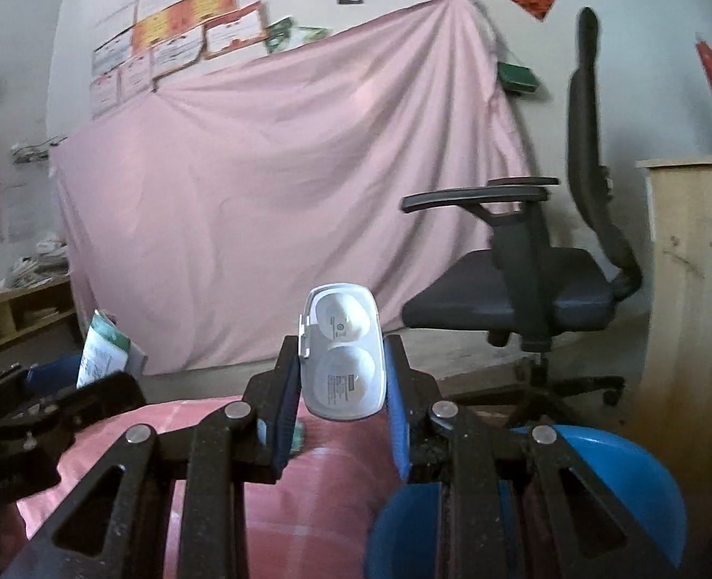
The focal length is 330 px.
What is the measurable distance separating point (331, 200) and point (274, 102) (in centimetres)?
40.9

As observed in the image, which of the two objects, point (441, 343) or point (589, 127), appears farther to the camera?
point (441, 343)

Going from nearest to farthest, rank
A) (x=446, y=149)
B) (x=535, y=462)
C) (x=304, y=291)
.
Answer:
(x=535, y=462), (x=446, y=149), (x=304, y=291)

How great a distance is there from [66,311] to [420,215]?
1.425 metres

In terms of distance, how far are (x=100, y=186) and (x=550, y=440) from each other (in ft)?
5.046

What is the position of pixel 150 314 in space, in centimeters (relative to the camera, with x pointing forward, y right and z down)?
(115.2, -82.4, 11.7)

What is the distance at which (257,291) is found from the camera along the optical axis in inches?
44.96

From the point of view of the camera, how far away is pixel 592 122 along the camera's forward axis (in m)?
0.357

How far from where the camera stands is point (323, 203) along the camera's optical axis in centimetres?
107.7

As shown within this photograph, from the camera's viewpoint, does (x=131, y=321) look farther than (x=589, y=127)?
Yes

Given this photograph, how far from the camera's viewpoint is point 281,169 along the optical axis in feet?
3.435

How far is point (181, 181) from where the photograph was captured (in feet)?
3.477

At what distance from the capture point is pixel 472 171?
1004 millimetres

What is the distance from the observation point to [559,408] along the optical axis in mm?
651

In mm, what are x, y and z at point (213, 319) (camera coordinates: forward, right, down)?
(1169, -534, 121)

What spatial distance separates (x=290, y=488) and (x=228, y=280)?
3.313ft

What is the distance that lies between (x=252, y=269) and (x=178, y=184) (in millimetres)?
433

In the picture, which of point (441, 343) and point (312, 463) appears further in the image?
point (441, 343)

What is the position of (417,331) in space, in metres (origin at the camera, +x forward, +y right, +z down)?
(1.203, 0.225, 0.156)

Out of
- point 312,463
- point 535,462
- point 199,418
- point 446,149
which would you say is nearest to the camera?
point 535,462

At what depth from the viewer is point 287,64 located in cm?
96.0

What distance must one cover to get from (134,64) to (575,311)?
5.755 feet

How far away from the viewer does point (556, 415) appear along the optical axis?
0.655 metres
